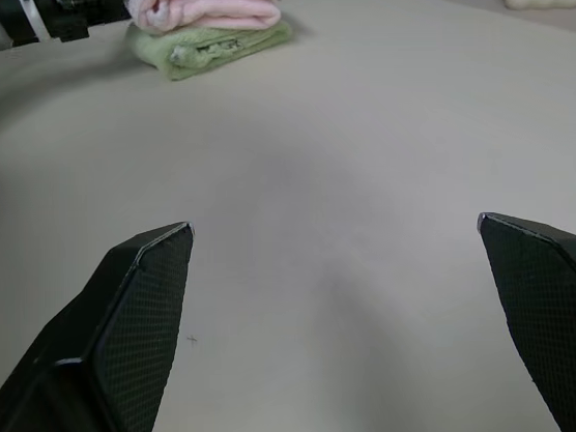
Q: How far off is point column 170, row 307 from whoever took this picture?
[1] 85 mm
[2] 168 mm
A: 1
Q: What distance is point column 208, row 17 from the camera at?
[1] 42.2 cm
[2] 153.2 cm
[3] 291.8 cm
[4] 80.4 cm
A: 1
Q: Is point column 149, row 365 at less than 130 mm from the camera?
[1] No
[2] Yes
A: 2
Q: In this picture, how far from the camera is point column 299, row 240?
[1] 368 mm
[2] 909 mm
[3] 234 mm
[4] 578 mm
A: 3
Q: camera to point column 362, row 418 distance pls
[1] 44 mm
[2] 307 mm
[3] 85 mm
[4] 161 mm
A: 4
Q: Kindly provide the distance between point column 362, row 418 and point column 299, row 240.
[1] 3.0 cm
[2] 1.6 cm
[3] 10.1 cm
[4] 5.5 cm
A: 3
